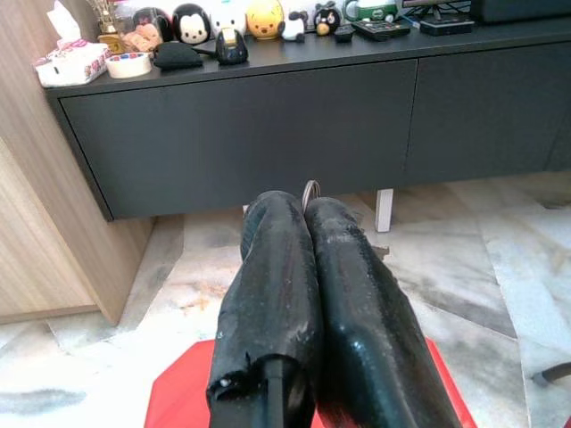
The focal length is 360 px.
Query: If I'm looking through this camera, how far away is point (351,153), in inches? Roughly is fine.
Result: 35
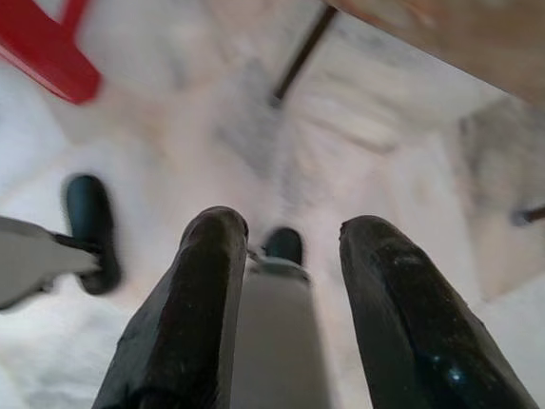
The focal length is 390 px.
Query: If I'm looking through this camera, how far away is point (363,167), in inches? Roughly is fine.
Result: 26
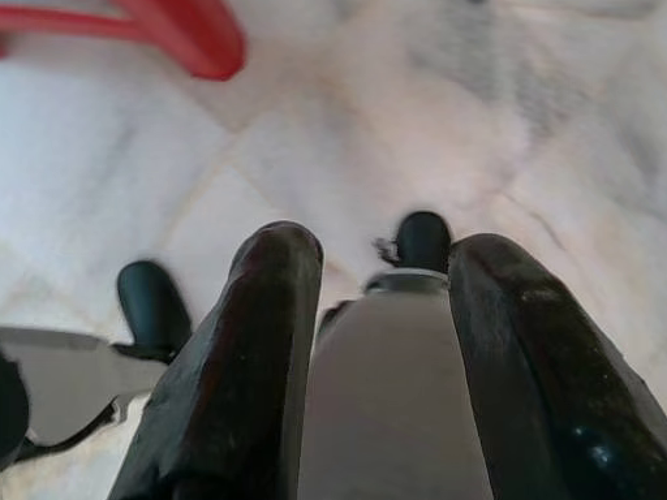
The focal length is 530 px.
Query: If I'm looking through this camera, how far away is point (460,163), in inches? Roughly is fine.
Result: 25
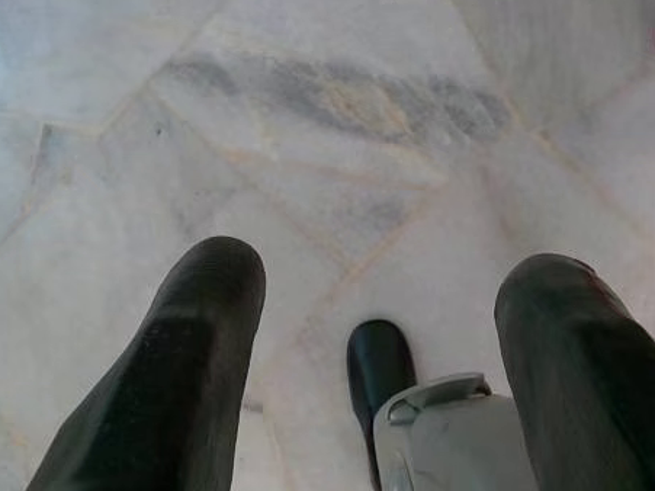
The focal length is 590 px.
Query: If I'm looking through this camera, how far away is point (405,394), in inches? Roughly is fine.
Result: 14
